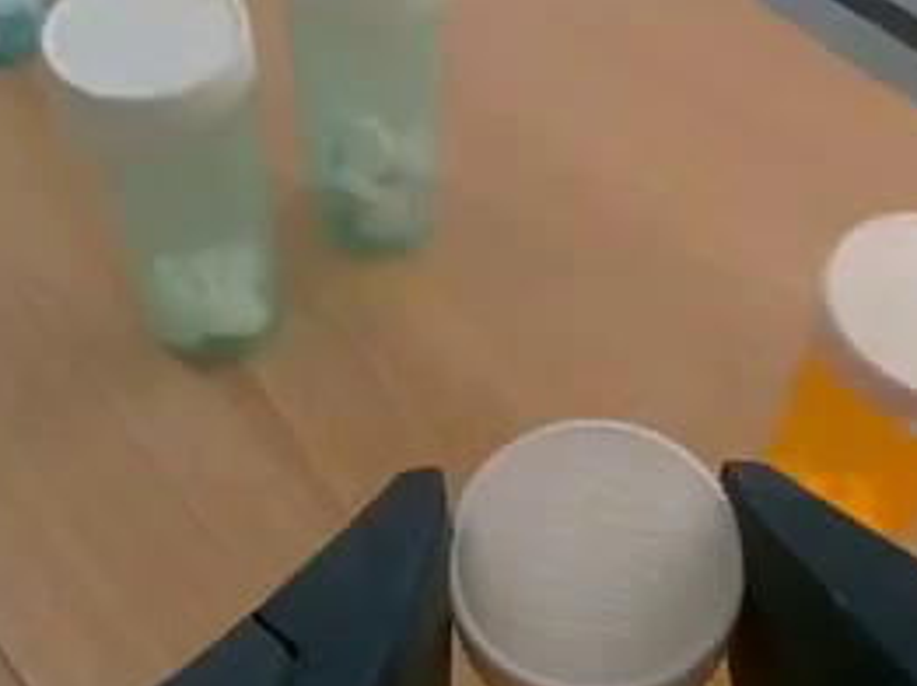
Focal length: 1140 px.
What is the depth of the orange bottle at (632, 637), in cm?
9.0
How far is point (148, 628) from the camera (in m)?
0.162
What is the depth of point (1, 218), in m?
0.204
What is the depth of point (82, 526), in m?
0.171
